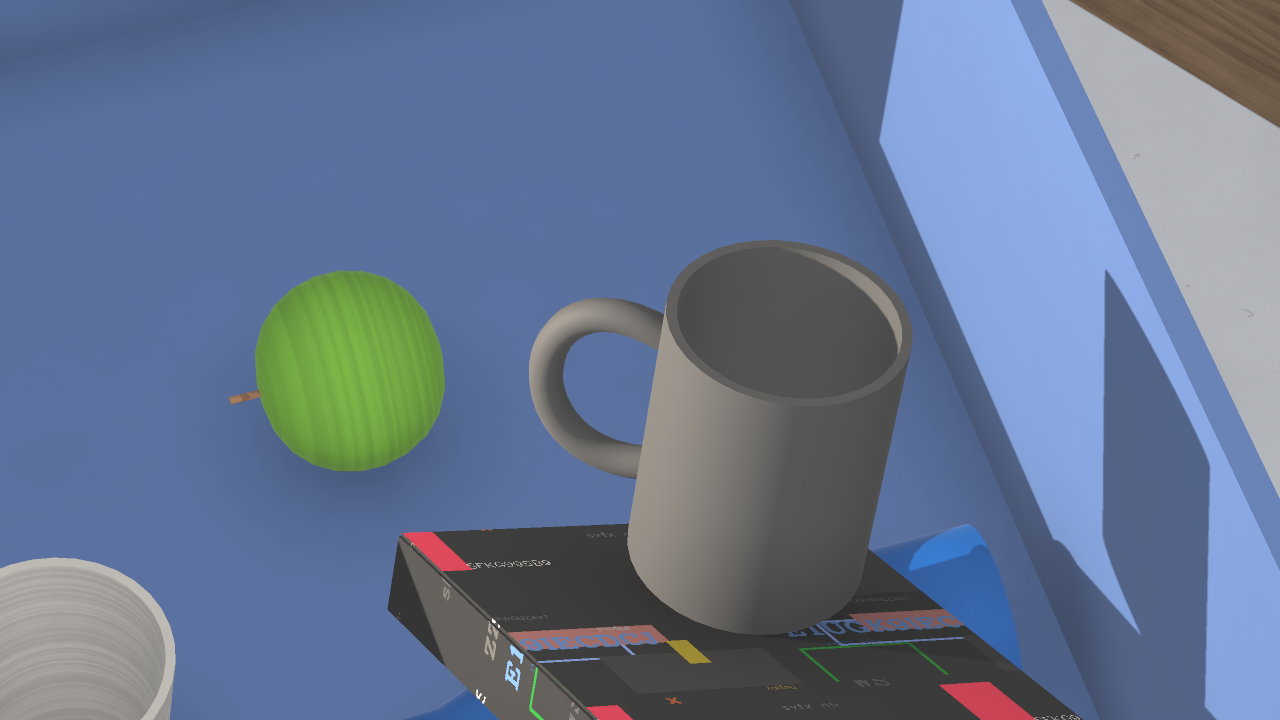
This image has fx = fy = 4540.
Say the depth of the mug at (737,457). Approximately 4.1ft
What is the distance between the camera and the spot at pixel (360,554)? Approximately 4.9ft
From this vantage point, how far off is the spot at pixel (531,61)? Approximately 5.3ft
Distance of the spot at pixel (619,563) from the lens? Approximately 4.4ft
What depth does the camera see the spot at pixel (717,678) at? Approximately 4.1ft
